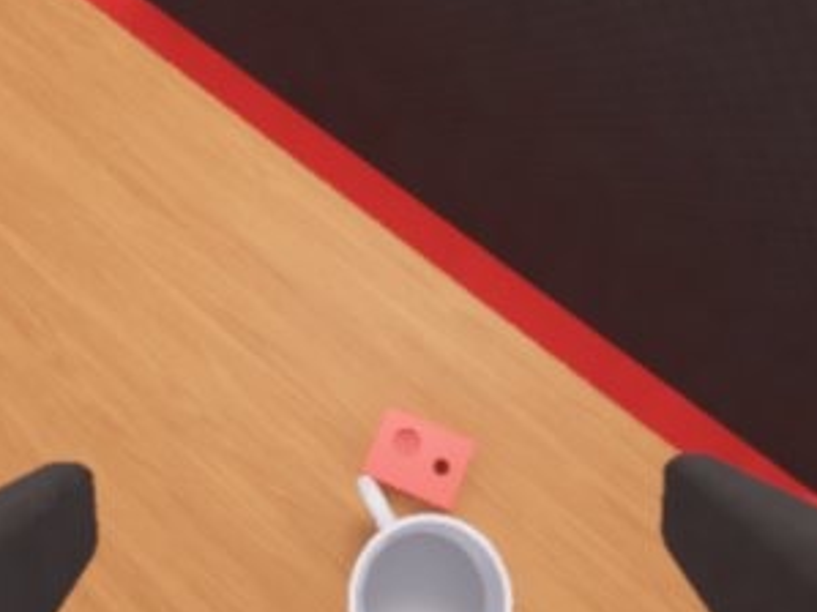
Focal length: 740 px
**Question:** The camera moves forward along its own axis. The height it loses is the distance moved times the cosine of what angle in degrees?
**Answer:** ~20°.

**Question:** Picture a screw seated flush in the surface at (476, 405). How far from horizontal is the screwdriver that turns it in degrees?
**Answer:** ~90°.

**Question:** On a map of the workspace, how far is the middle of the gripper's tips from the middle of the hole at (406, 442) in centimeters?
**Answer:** ~8 cm.

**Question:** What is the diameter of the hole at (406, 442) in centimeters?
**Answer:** ~2 cm.

